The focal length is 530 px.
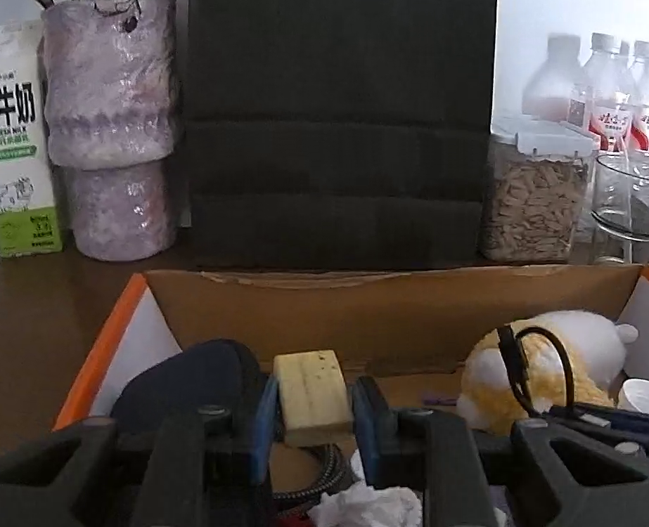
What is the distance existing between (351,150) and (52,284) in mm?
292

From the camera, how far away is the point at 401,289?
30.6 centimetres

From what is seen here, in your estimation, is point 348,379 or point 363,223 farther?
point 363,223

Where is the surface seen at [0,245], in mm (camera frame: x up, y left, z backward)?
(18, 335, -469)

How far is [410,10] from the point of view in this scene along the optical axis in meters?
0.386

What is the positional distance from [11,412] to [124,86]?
10.73 inches

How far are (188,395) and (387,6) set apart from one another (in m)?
0.342

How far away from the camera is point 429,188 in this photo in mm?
445

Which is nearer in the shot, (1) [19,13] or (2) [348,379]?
(2) [348,379]

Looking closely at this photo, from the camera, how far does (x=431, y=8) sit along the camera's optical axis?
15.08 inches

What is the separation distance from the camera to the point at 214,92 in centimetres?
41.6

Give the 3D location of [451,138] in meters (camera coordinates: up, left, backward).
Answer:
(0.105, -0.106, -0.424)

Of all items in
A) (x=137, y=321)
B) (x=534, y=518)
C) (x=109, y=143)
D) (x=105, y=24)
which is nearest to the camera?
(x=534, y=518)

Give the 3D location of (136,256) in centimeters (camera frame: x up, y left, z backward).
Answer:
(0.6, 17.8, -47.6)

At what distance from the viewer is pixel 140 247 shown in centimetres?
47.4

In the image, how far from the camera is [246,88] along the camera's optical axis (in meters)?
0.415

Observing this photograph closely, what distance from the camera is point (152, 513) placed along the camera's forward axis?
64 mm

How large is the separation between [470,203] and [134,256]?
31.2cm

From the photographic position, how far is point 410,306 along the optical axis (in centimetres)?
31.1

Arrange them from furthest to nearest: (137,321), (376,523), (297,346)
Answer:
(297,346), (137,321), (376,523)

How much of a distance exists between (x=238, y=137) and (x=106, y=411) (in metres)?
0.282

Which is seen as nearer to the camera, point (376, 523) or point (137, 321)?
point (376, 523)

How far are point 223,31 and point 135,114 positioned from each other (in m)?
0.103
